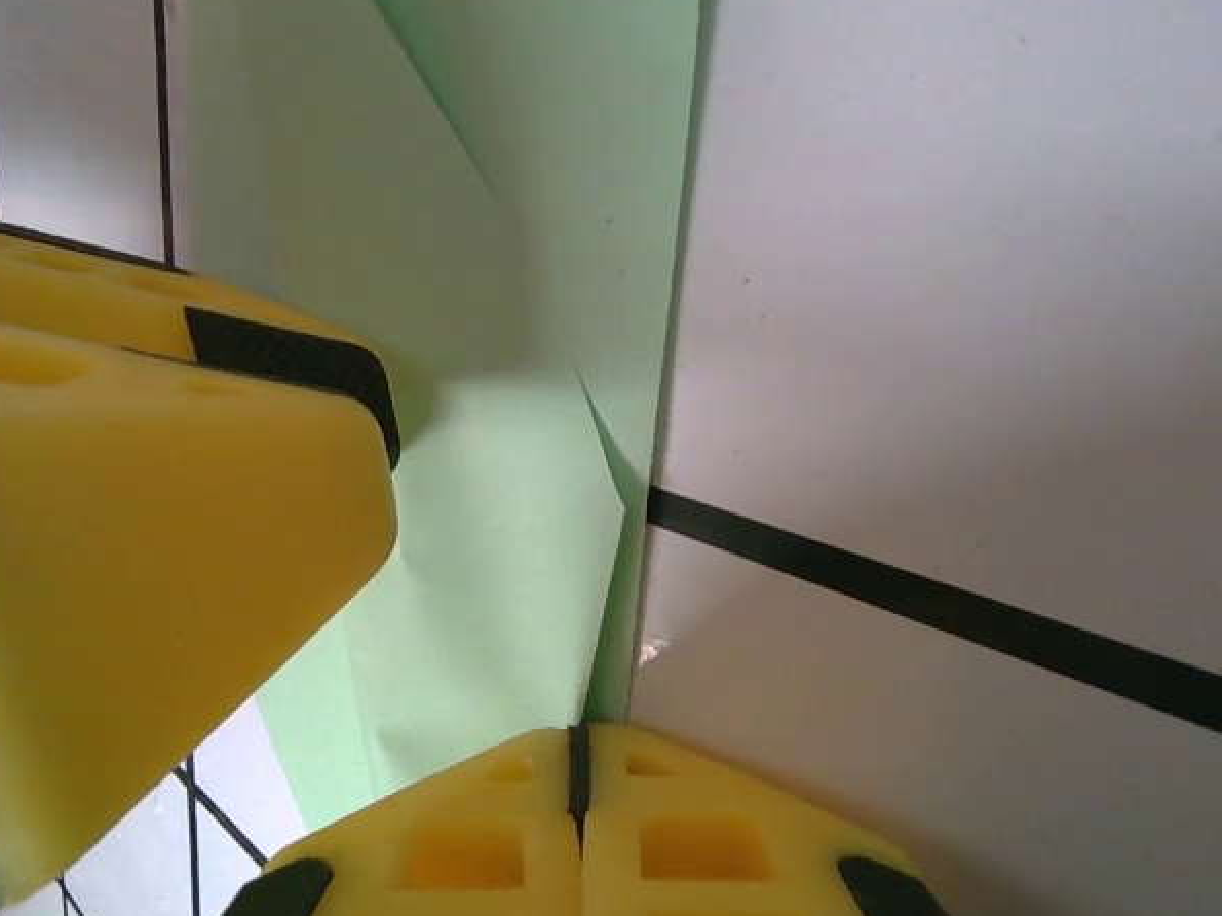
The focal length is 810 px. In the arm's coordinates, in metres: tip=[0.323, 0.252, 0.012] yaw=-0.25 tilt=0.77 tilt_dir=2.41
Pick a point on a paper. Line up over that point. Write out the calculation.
Paper: pixel (516, 307)
Going straight down, the gripper lands at: (600, 763)
Offset right in the picture ~ -0.009 m
Offset up in the picture ~ 0.053 m
Picture right, in the arm's axes = (cos(yaw), sin(yaw)) = (cos(-0.25), sin(-0.25)) = (0.969, -0.247)
Picture up, in the arm's axes = (-sin(yaw), cos(yaw)) = (0.247, 0.969)
Move = offset right * picture right + offset up * picture up = -0.009 * (0.969, -0.247) + 0.053 * (0.247, 0.969) = (0.004, 0.054) m
Goal = tip + move = (0.323, 0.252) + (0.004, 0.054) = (0.327, 0.306) m
Length of the move = sqrt(0.004**2 + 0.054**2) = 0.054 m
Lined up before moving (within 0.02 m)? 0.054 >= 0.02, so no
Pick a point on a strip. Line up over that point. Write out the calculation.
Strip: pixel (1132, 672)
Going straight down, the gripper lands at: (600, 763)
Offset right in the picture ~ 0.051 m
Offset up in the picture ~ 0.023 m
Picture right, in the arm's axes = (cos(yaw), sin(yaw)) = (cos(-0.25), sin(-0.25)) = (0.969, -0.247)
Picture up, in the arm's axes = (-sin(yaw), cos(yaw)) = (0.247, 0.969)
Move = offset right * picture right + offset up * picture up = 0.051 * (0.969, -0.247) + 0.023 * (0.247, 0.969) = (0.055, 0.010) m
Goal = tip + move = (0.323, 0.252) + (0.055, 0.010) = (0.378, 0.262) m
Length of the move = sqrt(0.055**2 + 0.010**2) = 0.056 m
Lined up before moving (within 0.02 m)? 0.056 >= 0.02, so no
